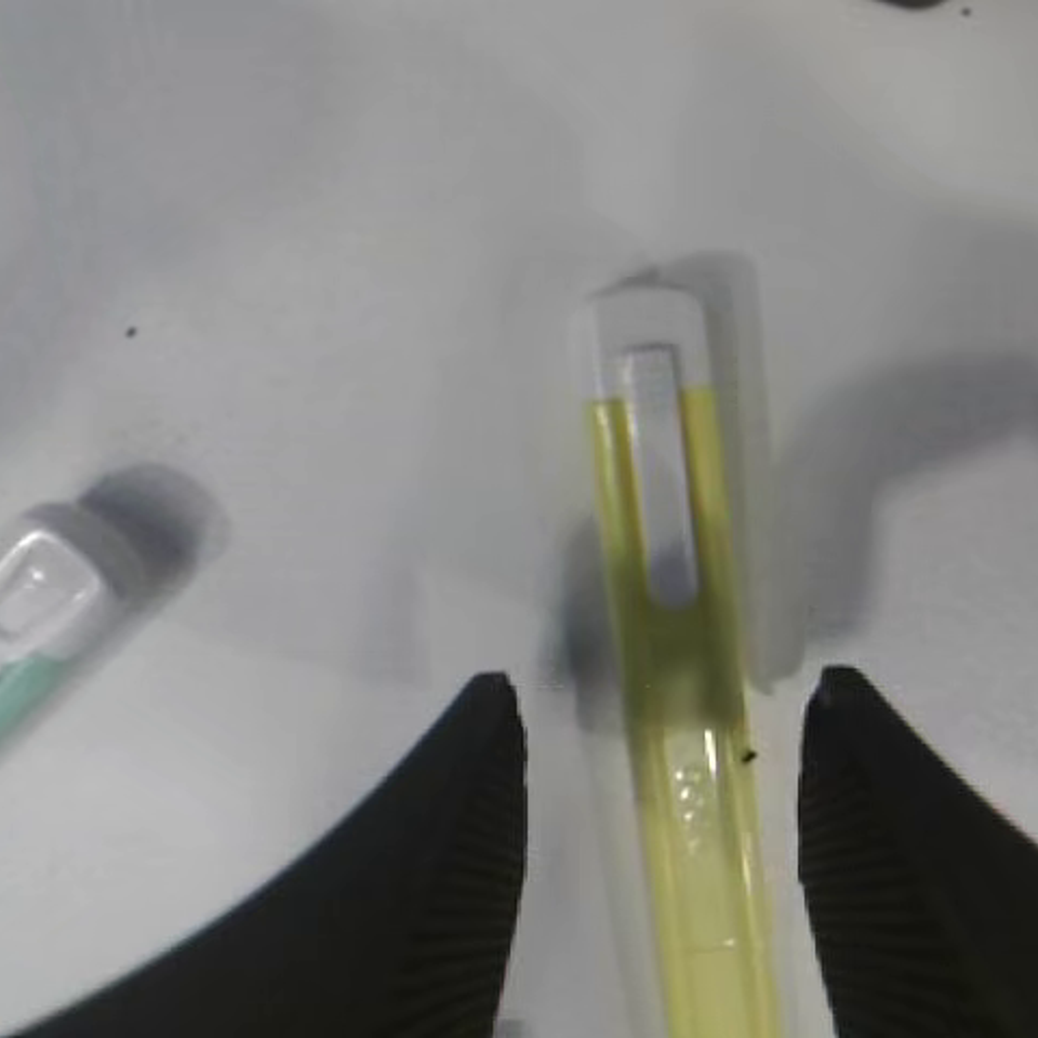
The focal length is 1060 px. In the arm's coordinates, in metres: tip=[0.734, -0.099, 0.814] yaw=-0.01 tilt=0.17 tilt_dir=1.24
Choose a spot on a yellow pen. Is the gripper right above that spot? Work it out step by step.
Yellow pen: pixel (680, 716)
Spot straight below the gripper: (649, 652)
Offset right in the picture: about 0.004 m
Offset up in the picture: about -0.009 m
Picture right, in the arm's axes = (cos(yaw), sin(yaw)) = (cos(-0.01), sin(-0.01)) = (1.000, -0.010)
Picture up, in the arm's axes = (-sin(yaw), cos(yaw)) = (0.010, 1.000)
Move = offset right * picture right + offset up * picture up = 0.004 * (1.000, -0.010) + (-0.009) * (0.010, 1.000) = (0.004, -0.009) m
New position = tip + move = (0.734, -0.099) + (0.004, -0.009) = (0.738, -0.108) m
Distance to move = sqrt(0.004^2 + (-0.009)^2) = 0.010 m
Lined up (within 0.02 m)? 0.010 < 0.02, so yes
